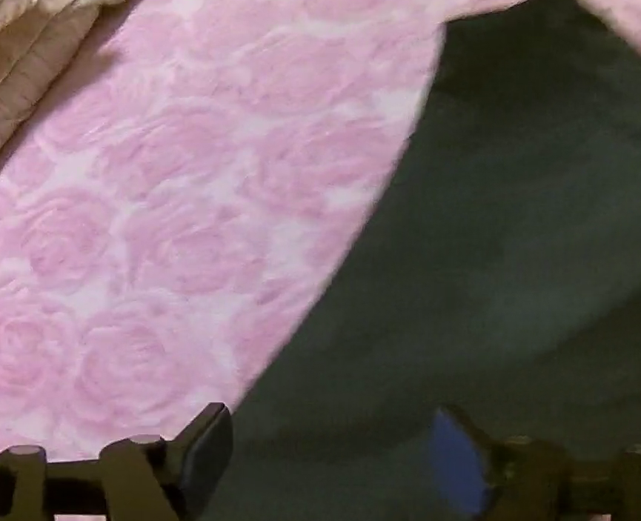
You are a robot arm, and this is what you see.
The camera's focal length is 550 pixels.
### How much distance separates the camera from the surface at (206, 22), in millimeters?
573 mm.

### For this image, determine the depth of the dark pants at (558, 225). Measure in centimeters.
35 cm.

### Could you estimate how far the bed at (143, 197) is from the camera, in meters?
0.46 m.

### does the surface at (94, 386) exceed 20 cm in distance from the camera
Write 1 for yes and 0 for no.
1

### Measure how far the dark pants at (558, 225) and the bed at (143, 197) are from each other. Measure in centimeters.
33 cm.

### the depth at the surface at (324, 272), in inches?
15 in.

